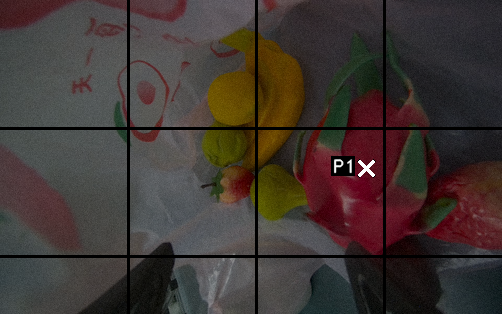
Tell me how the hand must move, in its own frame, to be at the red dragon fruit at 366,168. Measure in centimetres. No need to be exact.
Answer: Right by 7 cm / up by 3 cm / forward by 3 cm.
